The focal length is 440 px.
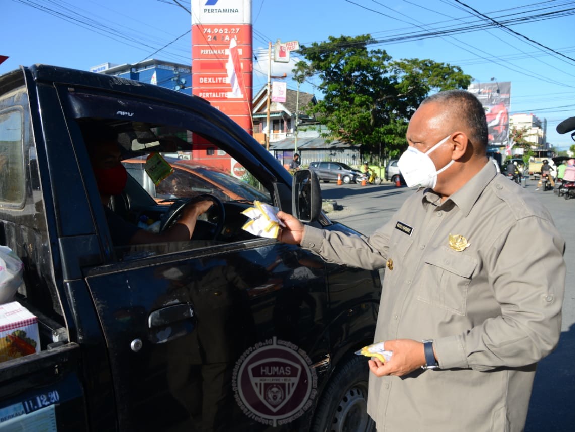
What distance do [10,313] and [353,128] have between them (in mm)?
31594

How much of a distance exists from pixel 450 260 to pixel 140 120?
4.24ft

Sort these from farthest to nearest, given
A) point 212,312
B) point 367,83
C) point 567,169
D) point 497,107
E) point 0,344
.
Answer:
point 497,107 → point 367,83 → point 567,169 → point 212,312 → point 0,344

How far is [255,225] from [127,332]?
701 mm

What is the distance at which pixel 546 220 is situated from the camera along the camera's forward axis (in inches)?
57.7

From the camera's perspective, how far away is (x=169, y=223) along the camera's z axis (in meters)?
2.19

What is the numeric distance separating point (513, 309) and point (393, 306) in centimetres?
44

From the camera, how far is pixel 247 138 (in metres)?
2.12

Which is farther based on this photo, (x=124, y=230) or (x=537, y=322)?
(x=124, y=230)

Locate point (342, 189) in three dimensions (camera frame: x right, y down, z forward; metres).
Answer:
(3.11, -1.50, 25.46)

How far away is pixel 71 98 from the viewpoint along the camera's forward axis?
160cm

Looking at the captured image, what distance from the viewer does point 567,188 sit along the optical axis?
18.6 metres

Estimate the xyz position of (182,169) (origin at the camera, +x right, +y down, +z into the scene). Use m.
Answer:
(-0.73, -0.32, 3.08)

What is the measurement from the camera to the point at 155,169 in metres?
2.80

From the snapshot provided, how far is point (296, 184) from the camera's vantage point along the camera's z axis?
2.09m

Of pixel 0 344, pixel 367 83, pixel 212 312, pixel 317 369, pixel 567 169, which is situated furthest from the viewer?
pixel 367 83

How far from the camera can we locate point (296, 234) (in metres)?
2.11

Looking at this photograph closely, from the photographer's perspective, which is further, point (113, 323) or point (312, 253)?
point (312, 253)

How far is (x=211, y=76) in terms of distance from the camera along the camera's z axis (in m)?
15.8

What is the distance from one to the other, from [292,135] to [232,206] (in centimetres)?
4126

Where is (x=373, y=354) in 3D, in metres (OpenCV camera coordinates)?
(0.30, 0.48, 1.57)

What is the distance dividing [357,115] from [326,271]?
30.2 m
